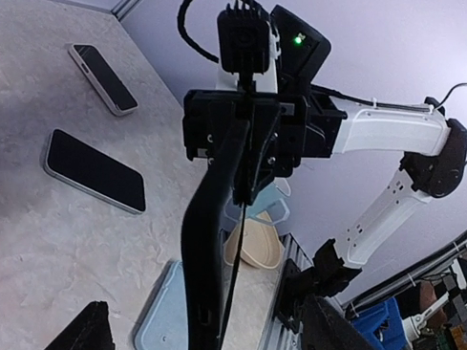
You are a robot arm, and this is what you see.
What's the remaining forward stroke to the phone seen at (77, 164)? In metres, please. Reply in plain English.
Depth-wise, along the approach, the phone seen at (77, 164) lies in front of the fingers by 0.277 metres.

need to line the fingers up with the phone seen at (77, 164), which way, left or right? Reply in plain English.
The side of the gripper that the phone seen at (77, 164) is on is the left.

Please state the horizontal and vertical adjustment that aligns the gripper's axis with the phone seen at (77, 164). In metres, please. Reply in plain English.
In the gripper's own frame, pointing the fingers straight at the phone seen at (77, 164) calls for a shift of 0.149 metres to the left and 0.098 metres down.

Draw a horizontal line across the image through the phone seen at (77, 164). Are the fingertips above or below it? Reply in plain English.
In the image, the fingertips are below the phone seen at (77, 164).

